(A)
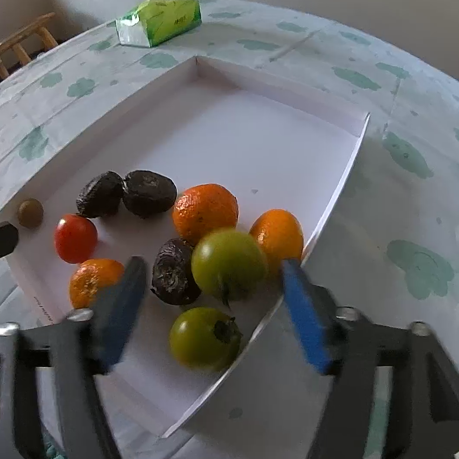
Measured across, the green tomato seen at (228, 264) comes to 3.5 cm.
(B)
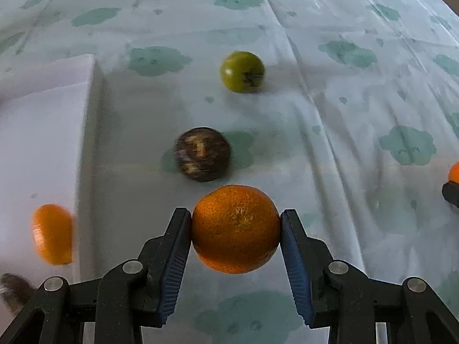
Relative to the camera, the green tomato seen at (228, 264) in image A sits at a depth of 11.8 cm.
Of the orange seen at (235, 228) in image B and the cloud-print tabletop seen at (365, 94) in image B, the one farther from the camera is the cloud-print tabletop.
